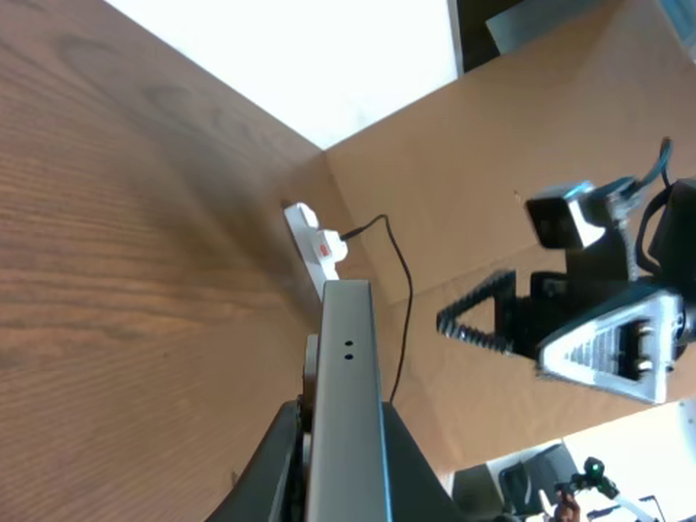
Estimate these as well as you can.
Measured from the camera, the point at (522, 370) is 1.00 m away.
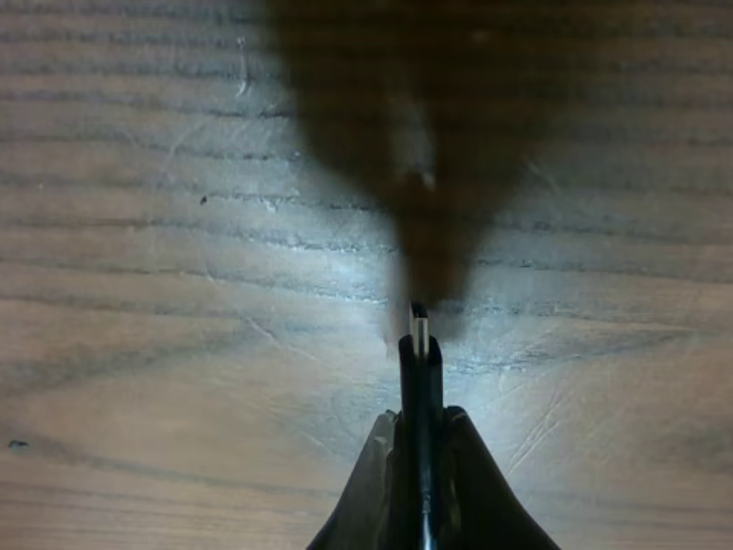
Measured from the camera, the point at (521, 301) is 0.09 m away.
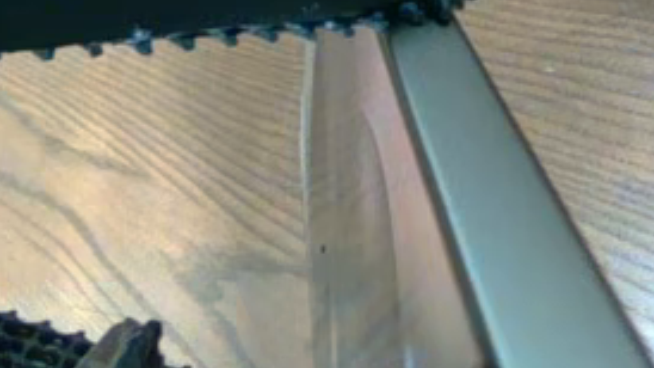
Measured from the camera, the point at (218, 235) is 0.37 m away.
